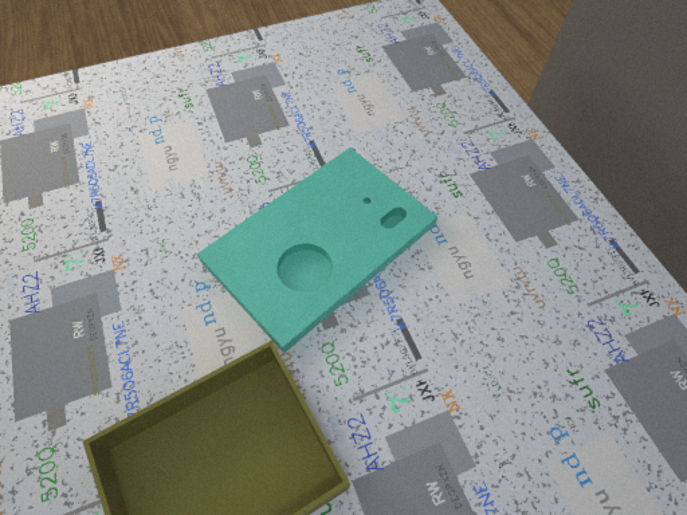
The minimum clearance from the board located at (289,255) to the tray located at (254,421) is 5 mm.
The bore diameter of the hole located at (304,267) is 43 mm.
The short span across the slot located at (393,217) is 14 mm.
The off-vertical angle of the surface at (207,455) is 90 degrees.
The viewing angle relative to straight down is 31 degrees.
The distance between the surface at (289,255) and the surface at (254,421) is 132 mm.
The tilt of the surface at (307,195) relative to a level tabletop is 0 degrees.
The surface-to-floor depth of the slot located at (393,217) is 11 mm.
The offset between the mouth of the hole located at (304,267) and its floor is 10 mm.
